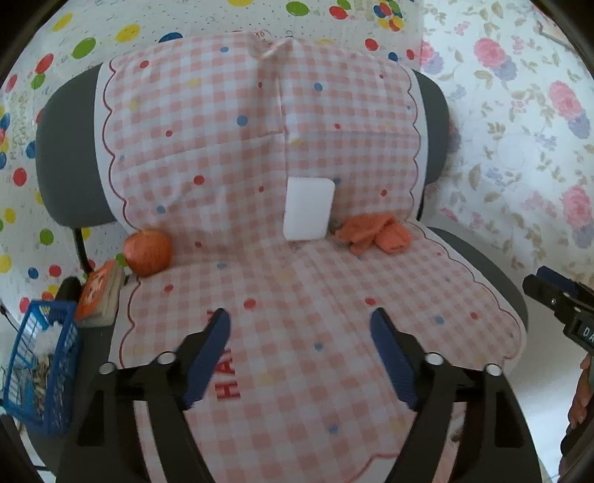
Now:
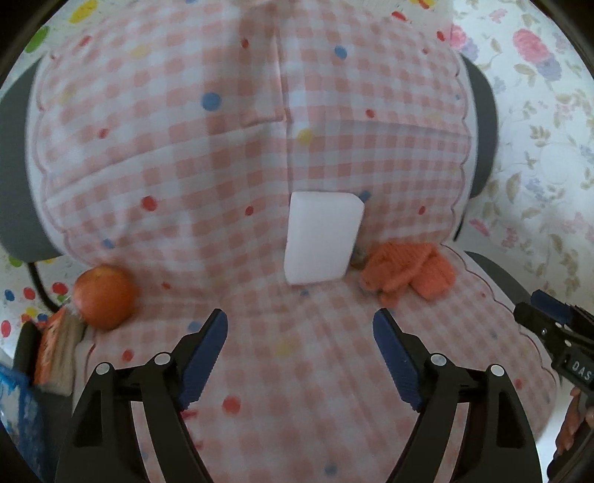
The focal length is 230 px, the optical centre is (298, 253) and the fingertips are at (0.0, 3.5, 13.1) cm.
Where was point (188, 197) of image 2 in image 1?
[225, 176]
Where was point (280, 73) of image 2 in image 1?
[280, 103]
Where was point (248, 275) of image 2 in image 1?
[258, 236]
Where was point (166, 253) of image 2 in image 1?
[203, 217]
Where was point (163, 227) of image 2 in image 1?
[205, 197]
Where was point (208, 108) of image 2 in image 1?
[240, 124]
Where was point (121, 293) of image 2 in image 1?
[163, 248]
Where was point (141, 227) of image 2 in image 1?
[190, 196]
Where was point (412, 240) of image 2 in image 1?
[377, 214]
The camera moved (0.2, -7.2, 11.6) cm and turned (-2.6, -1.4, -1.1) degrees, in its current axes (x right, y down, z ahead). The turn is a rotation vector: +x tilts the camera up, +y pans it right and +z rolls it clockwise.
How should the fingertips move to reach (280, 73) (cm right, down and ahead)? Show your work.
Same point in image 1: (280, 103)
Lens distortion: too large to triangulate
Depth by eye ≈ 15.0 cm
Right of the camera ≈ -1.6 cm
Down from the camera ≈ -15.3 cm
From the fingertips = (right, down, depth) - fingertips = (-1.6, -15.3, 15.0) - (0.0, 3.5, 13.1) = (-1.6, -18.8, 1.9) cm
Would the fingertips close on that exact spot? no
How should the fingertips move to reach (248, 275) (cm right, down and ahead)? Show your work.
Same point in image 1: (258, 236)
Lens distortion: small
With the camera's turn undone = (258, 236) rotated by (2.6, 1.4, 1.1) degrees = (264, 225)
Shift in y = 225 - 275 = -50 px
Pixels from centre = 225 - 253 = -28 px
Depth = (focal length × move down - pixels from centre × move ahead) / shift = (230 × (-7.2) - (-28) × 11.6) / (-50) = (-1656 - (-324.8)) / (-50) = -1331.2 / (-50) = 26.6 cm
Right of the camera ≈ -6.0 cm
Down from the camera ≈ 2.7 cm
From the fingertips = (right, down, depth) - fingertips = (-6.0, 2.7, 26.6) - (0.0, 3.5, 13.1) = (-6.0, -0.8, 13.5) cm
Would the fingertips close on that exact spot? no
